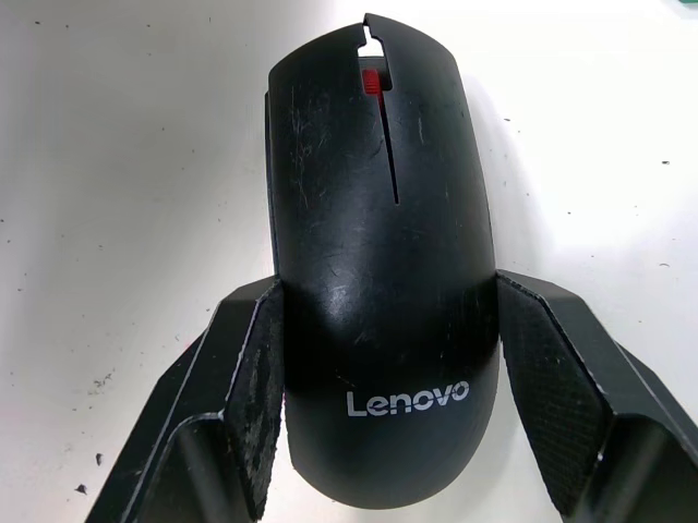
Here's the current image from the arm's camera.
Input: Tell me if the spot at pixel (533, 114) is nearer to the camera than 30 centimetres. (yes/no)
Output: Yes.
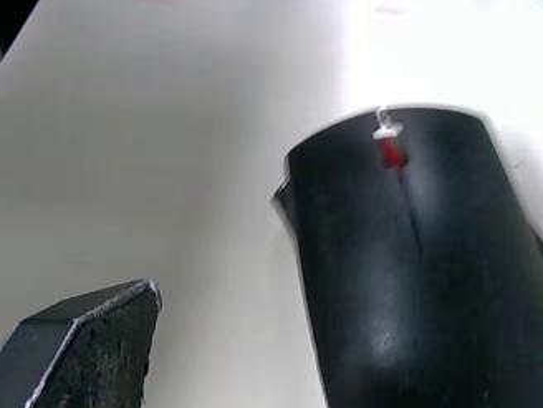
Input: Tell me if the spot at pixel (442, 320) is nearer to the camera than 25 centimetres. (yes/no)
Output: Yes.
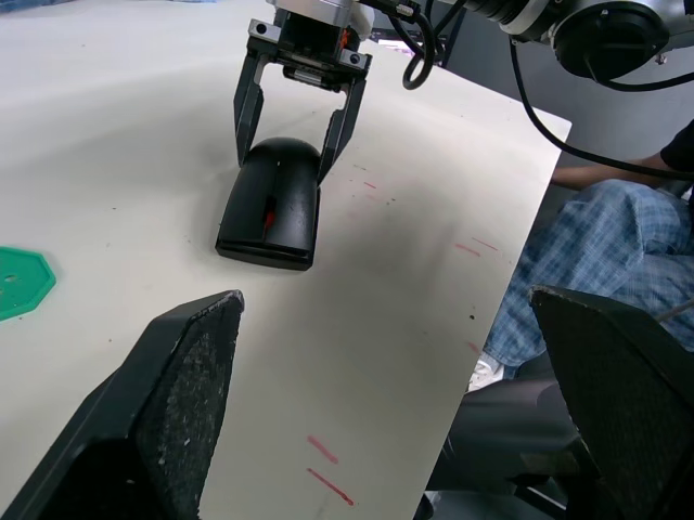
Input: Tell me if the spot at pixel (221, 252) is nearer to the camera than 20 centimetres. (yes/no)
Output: No.
